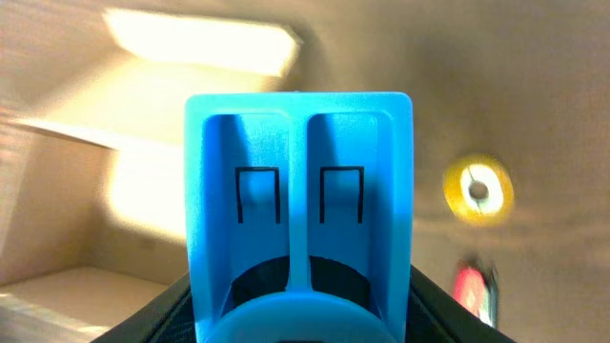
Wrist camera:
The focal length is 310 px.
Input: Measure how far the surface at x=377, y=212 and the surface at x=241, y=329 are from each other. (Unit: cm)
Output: About 4.2cm.
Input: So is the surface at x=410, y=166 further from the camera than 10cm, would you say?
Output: No.
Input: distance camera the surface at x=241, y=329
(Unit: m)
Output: About 0.071m.
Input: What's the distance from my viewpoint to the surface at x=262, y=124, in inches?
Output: About 3.0in.
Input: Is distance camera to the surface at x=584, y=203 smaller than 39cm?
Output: Yes.
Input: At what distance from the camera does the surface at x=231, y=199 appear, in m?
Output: About 0.080m.
